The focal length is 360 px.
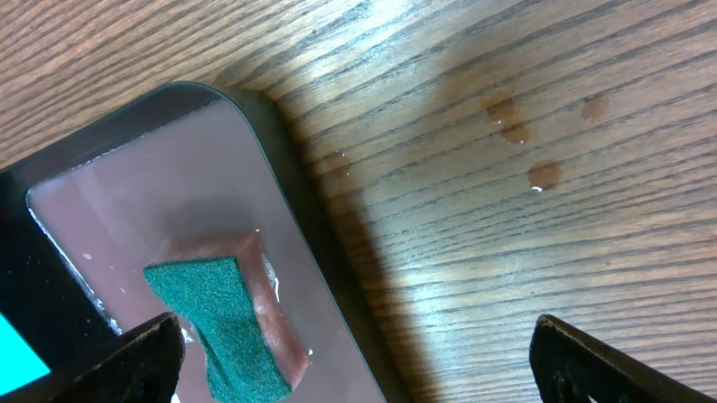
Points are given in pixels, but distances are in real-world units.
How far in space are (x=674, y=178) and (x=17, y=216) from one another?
1.067 feet

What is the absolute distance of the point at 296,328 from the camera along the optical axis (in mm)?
210

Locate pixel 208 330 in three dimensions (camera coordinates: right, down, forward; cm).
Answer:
(-7.5, 6.7, 18.5)

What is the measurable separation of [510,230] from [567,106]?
57 millimetres

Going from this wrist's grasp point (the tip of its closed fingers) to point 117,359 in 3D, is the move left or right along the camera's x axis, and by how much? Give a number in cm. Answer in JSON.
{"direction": "left", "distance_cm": 4.6}

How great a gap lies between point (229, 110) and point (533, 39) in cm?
12.8

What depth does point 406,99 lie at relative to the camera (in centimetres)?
15.0

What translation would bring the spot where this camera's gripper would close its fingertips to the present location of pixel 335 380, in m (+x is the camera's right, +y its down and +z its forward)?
(-0.012, 0.075, 0.127)

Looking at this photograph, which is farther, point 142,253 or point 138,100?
point 142,253

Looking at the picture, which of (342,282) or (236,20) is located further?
(342,282)

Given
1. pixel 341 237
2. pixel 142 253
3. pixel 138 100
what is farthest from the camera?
pixel 142 253

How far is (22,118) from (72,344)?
13.2 cm

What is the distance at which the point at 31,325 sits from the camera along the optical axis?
20.1cm

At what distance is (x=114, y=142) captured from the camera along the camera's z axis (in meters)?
0.18

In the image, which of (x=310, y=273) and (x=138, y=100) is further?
(x=310, y=273)

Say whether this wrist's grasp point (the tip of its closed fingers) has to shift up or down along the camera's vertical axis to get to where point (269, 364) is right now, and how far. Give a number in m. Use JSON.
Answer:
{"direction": "down", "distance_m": 0.050}

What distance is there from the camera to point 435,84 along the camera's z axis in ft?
0.48

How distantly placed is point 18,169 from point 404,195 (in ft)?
0.62

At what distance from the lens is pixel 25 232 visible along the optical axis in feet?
0.68

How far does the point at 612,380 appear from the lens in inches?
2.60

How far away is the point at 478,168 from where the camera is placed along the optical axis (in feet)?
0.51

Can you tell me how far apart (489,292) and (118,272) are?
21.3 centimetres

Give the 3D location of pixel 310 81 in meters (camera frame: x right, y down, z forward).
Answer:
(-0.019, -0.051, 0.154)

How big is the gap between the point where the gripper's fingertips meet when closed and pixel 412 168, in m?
0.09

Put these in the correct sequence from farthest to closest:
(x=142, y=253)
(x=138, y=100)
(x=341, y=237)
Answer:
(x=142, y=253) > (x=341, y=237) > (x=138, y=100)

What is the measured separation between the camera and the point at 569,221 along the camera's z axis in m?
0.16

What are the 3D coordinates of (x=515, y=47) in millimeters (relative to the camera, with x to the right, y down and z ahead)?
(60, -57, 135)
